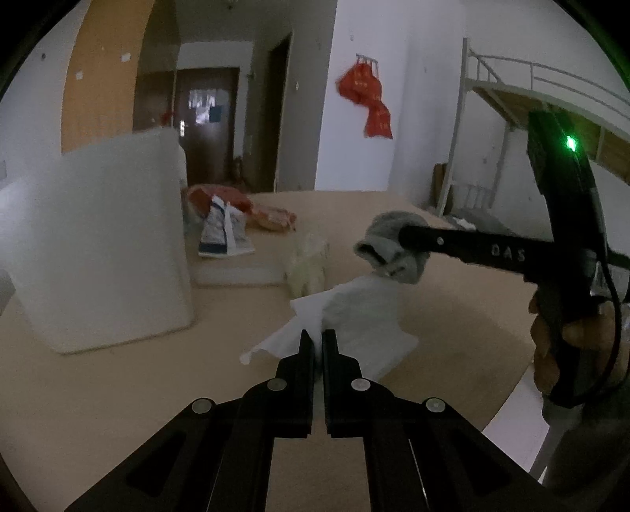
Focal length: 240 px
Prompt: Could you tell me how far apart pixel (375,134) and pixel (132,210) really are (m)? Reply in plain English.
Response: Estimated: 1.87 m.

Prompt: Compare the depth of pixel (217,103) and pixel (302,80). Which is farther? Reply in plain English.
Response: Pixel (217,103) is the more distant one.

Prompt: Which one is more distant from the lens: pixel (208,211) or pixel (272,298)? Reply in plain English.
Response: Looks like pixel (208,211).

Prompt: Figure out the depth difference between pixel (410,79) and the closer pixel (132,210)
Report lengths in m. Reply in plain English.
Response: It's 1.34 m farther away.

